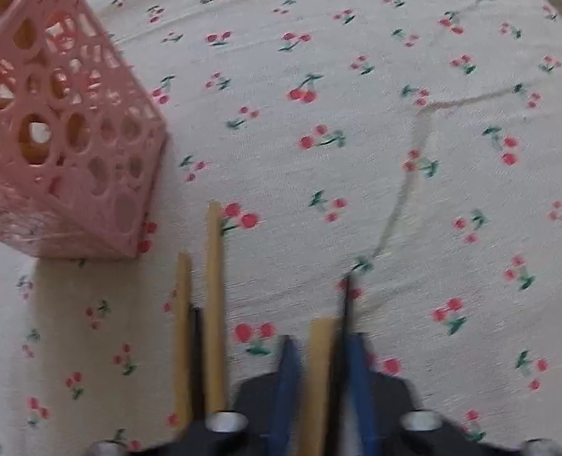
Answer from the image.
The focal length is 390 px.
Can you tell how far the point at (191, 291) is from the camera? Report lengths in inches. Format: JSON

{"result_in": 5.6}

Where along the depth axis is the point at (264, 244), counting from the camera? Report lengths in inches. Format: JSON

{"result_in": 5.6}

The point at (484, 227) is how far from the camera? Report lengths in inches. Format: JSON

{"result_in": 5.0}

How far is the point at (264, 244) from the point at (484, 227)? Report lengths in inches. Format: JSON

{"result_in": 3.2}

Which is closer to where the photo was taken from, the point at (54, 103) or the point at (220, 434)? Format: JSON

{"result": "point at (220, 434)"}

Which one is less deep in the scene, the point at (407, 392) or the point at (109, 114)? Format: JSON

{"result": "point at (407, 392)"}

